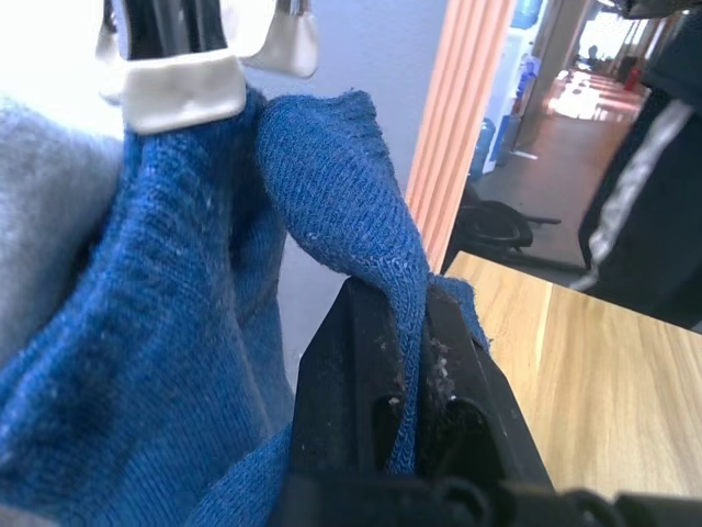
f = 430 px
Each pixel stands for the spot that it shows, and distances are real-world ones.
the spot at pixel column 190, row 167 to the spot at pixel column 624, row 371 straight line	17.9in
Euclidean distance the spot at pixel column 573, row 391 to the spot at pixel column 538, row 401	1.6in
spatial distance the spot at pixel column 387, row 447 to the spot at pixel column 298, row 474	0.6in
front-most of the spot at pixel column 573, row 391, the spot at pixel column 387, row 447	the spot at pixel column 387, row 447
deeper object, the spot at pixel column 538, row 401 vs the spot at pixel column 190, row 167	the spot at pixel column 538, row 401
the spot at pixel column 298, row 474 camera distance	2.1in
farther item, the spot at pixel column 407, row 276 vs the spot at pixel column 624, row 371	the spot at pixel column 624, row 371
